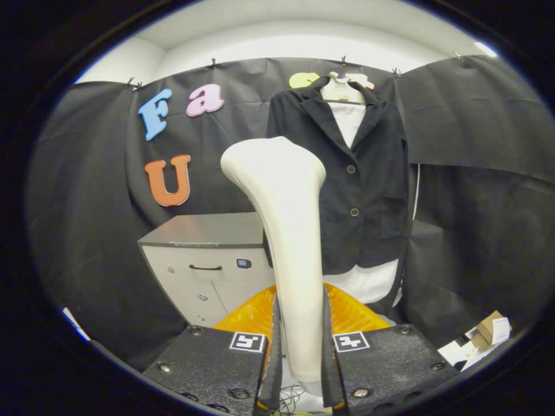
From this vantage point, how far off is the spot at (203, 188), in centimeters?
approximately 91.8 centimeters
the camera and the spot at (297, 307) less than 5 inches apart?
yes
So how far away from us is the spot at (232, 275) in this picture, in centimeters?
approximately 54.7 centimeters
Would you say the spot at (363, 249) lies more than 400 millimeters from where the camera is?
yes
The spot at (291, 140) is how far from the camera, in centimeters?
approximately 44.5 centimeters
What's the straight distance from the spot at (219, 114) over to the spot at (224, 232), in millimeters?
approximately 690 millimeters
